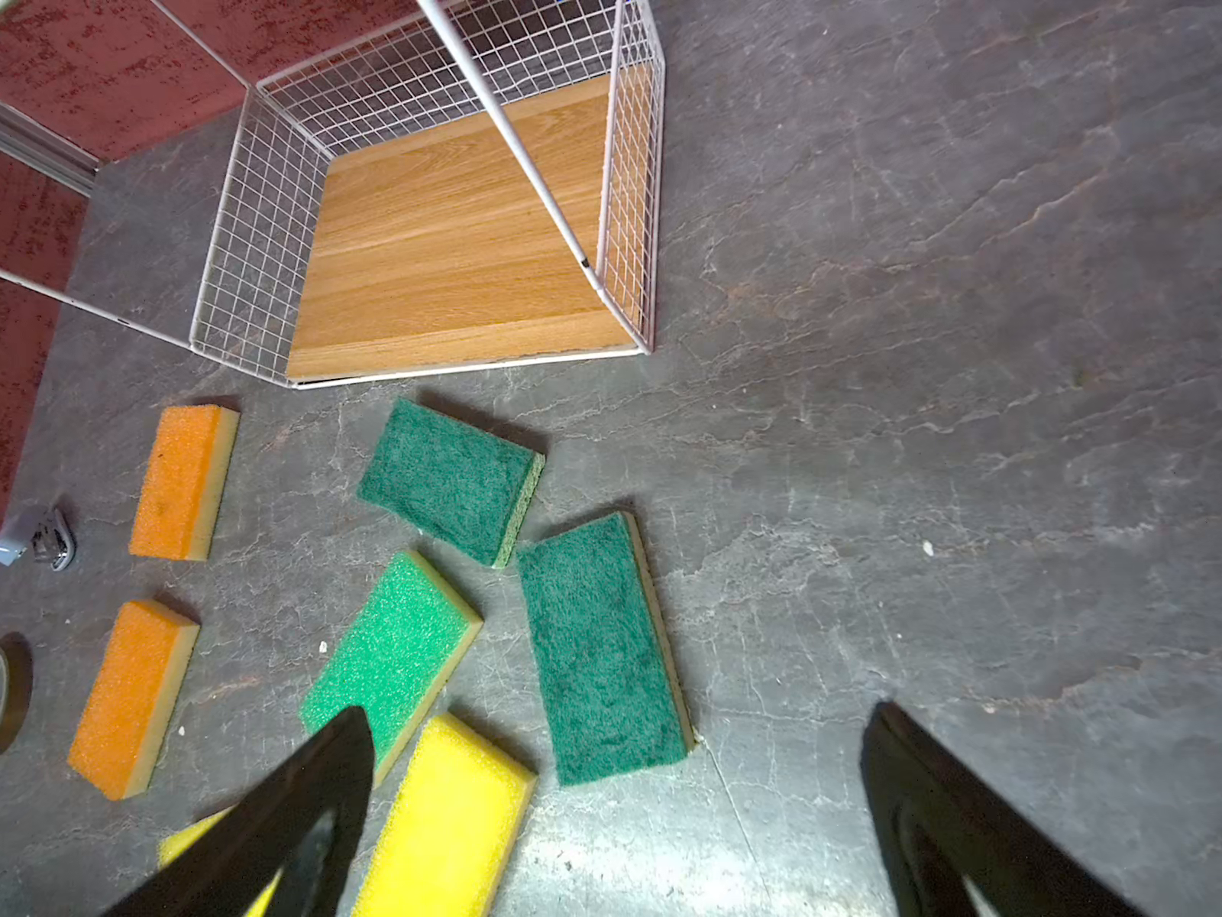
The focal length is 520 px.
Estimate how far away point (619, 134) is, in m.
0.288
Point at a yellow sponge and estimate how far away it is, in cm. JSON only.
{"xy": [463, 797], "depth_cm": 27.4}
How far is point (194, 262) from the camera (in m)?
0.513
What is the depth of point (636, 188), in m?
0.313
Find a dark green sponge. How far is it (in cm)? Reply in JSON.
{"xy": [447, 475], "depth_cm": 32.1}
